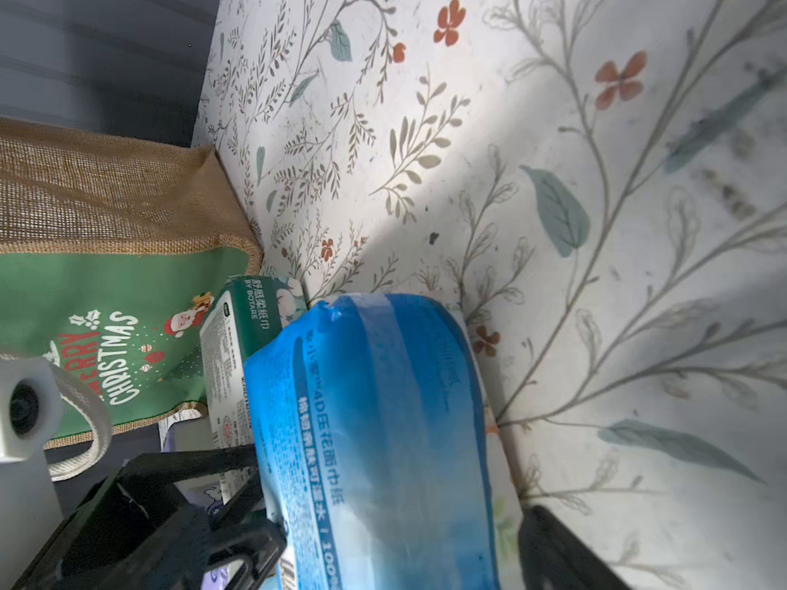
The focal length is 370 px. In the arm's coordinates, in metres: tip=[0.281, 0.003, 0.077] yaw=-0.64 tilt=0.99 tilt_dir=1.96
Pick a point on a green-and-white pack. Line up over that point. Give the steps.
Green-and-white pack: pixel (242, 332)
Spot straight below the gripper: (431, 500)
Error right in the picture ≈ -0.145 m
Error up in the picture ≈ 0.037 m
Picture right, in the arm's axes = (cos(yaw), sin(yaw)) = (cos(-0.64), sin(-0.64)) = (0.802, -0.597)
Picture up, in the arm's axes = (-sin(yaw), cos(yaw)) = (0.597, 0.802)
Move = error right · picture right + error up · picture up = -0.145 · (0.802, -0.597) + 0.037 · (0.597, 0.802) = (-0.094, 0.116) m
Goal = tip + move = (0.281, 0.003) + (-0.094, 0.116) = (0.187, 0.119) m
Distance to move = √((-0.094)² + 0.116²) = 0.149 m
Already lined up (within 0.02 m)? 0.149 ≥ 0.02, so no
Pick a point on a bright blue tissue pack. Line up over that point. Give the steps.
Bright blue tissue pack: pixel (370, 419)
Spot straight below the gripper: (431, 500)
Error right in the picture ≈ -0.011 m
Error up in the picture ≈ 0.022 m
Picture right, in the arm's axes = (cos(yaw), sin(yaw)) = (cos(-0.64), sin(-0.64)) = (0.802, -0.597)
Picture up, in the arm's axes = (-sin(yaw), cos(yaw)) = (0.597, 0.802)
Move = error right · picture right + error up · picture up = -0.011 · (0.802, -0.597) + 0.022 · (0.597, 0.802) = (0.004, 0.024) m
Goal = tip + move = (0.281, 0.003) + (0.004, 0.024) = (0.285, 0.027) m
Distance to move = √(0.004² + 0.024²) = 0.024 m
Already lined up (within 0.02 m)? 0.024 ≥ 0.02, so no
